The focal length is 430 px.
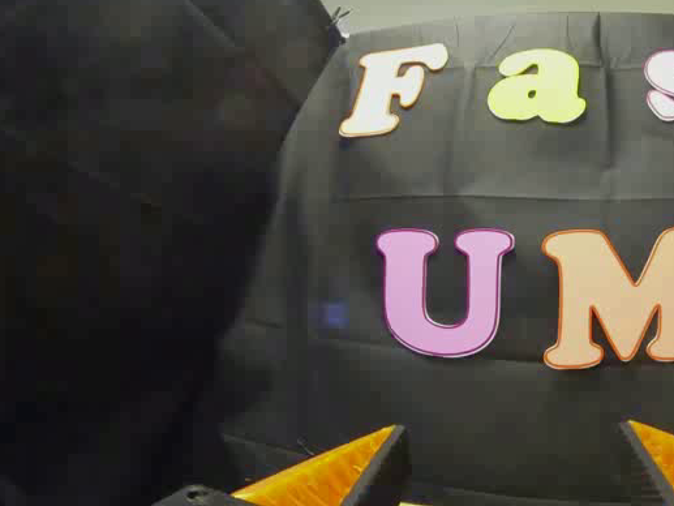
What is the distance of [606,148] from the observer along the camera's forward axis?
0.663m

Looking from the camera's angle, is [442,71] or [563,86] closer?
[563,86]

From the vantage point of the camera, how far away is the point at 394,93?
981 mm

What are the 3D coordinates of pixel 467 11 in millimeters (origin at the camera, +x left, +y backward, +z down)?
(-588, -1885, -1549)

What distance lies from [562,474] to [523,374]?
0.816 ft

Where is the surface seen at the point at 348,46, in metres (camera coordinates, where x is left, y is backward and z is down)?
(0.022, -1.116, -0.689)

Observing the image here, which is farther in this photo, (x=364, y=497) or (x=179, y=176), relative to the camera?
(x=179, y=176)

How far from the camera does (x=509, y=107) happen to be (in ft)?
2.635

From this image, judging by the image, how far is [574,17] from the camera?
75.9 centimetres

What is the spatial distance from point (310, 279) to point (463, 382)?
443 mm

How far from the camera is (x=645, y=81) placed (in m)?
0.626

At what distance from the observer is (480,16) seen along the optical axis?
0.915 m

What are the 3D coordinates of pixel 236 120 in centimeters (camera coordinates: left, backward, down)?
(24.5, -86.1, -31.1)

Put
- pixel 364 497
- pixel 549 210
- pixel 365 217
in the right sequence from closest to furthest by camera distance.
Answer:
1. pixel 364 497
2. pixel 549 210
3. pixel 365 217

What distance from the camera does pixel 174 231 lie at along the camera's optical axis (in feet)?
2.553

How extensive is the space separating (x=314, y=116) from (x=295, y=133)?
0.076m

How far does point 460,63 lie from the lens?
2.961 feet

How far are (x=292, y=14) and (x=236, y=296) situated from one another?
769mm

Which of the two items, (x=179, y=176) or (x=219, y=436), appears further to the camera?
(x=219, y=436)

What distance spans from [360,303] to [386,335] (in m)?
0.101

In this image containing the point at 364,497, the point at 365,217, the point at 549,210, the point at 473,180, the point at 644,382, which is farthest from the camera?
the point at 365,217

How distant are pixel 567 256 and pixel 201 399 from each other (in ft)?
2.896

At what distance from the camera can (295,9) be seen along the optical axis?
0.869 meters
